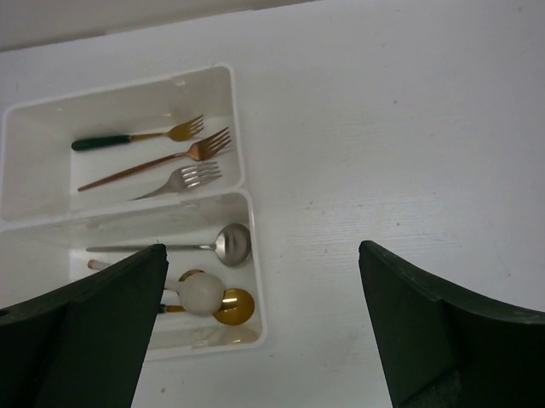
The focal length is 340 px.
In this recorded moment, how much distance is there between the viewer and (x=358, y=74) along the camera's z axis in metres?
0.430

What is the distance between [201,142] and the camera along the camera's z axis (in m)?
0.426

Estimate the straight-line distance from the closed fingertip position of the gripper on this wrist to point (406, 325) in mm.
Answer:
70

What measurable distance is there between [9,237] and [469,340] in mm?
418

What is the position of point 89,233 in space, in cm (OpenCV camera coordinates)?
(-20.9, 3.1, 37.8)

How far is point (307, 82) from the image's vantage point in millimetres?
437

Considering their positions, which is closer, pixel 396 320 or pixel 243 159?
pixel 396 320

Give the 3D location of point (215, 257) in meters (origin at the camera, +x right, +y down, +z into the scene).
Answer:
(-0.070, 0.061, 0.397)

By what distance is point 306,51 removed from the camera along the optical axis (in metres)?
0.448

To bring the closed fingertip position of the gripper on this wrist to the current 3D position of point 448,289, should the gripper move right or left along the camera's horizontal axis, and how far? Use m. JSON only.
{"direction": "right", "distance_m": 0.052}

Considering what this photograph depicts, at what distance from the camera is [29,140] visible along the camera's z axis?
393 millimetres

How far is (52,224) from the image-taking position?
0.334m

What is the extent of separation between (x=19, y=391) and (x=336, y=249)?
34.1cm

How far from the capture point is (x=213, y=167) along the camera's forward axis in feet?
1.384

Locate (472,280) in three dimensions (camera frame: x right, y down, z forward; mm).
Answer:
(213, 79, 358)

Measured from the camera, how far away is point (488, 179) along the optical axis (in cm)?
38.0

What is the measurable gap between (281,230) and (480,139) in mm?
258

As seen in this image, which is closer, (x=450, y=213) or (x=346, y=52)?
(x=450, y=213)

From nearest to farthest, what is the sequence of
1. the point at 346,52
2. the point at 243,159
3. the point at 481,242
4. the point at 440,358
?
1. the point at 440,358
2. the point at 243,159
3. the point at 481,242
4. the point at 346,52

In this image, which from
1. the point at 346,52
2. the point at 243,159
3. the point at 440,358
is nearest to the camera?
the point at 440,358

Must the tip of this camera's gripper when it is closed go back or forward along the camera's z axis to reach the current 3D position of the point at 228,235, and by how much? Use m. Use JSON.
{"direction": "forward", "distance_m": 0.235}

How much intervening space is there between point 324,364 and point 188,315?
0.161 m

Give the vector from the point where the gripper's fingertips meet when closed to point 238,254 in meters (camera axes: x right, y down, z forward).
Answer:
(-0.034, 0.034, 0.226)

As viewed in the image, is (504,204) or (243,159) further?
(504,204)

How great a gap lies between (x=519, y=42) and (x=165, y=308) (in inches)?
21.12

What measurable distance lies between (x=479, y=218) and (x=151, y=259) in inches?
14.48

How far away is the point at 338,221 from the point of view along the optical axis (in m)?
0.391
